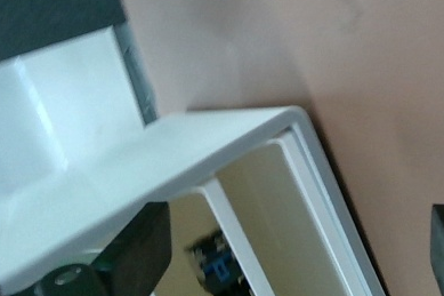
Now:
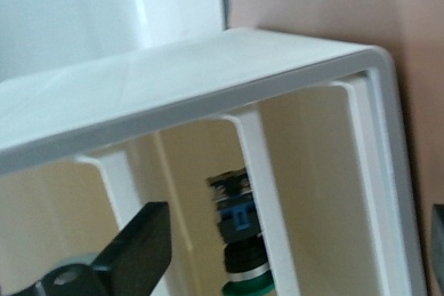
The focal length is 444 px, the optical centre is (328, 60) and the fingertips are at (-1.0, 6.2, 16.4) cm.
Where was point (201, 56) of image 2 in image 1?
[149, 147]
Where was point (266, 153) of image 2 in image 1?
[231, 209]
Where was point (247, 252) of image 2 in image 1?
out of view
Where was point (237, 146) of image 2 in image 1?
[207, 212]
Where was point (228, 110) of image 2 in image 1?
[195, 183]
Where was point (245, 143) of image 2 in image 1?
[213, 206]
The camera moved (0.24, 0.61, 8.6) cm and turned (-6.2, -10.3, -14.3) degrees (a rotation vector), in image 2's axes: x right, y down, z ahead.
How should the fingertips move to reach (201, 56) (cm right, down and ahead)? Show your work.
Match in image 1: (149, 147)
Lens distortion: small
Corrected for the turn = (149, 147) rotated by (6.2, 10.3, 14.3) degrees = (228, 61)
Disparity in x = 228 − 201 = 27 px
Pixels from centre = 228 − 328 = -100 px
Depth = (focal length × move right − pixels from centre × move ahead) / disparity = (444 × 0.24 − (-100) × 8.6) / 27 = (106.56 − (-860)) / 27 = 966.56 / 27 = 35.8 cm
Right of the camera = (x − centre x) × depth / focal length = (201 − 328) × 35.8 / 444 = -10.2 cm
Down from the camera = (y − centre y) × depth / focal length = (56 − 60) × 35.8 / 444 = -0.3 cm
From the fingertips = (right, down, depth) − fingertips = (-10.2, -0.3, 35.8) − (-1.0, 6.2, 16.4) = (-9.2, -6.5, 19.4) cm
Between the fingers? no
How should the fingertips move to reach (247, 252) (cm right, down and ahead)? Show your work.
Match in image 1: out of view, so can't triangulate
Depth by eye ≈ 28.2 cm
Right of the camera = (x − centre x) × depth / focal length = (247 − 328) × 28.2 / 444 = -5.1 cm
Down from the camera = (y − centre y) × depth / focal length = (252 − 60) × 28.2 / 444 = 12.2 cm
From the fingertips = (right, down, depth) − fingertips = (-5.1, 12.2, 28.2) − (-1.0, 6.2, 16.4) = (-4.1, 6.0, 11.8) cm
Between the fingers? no
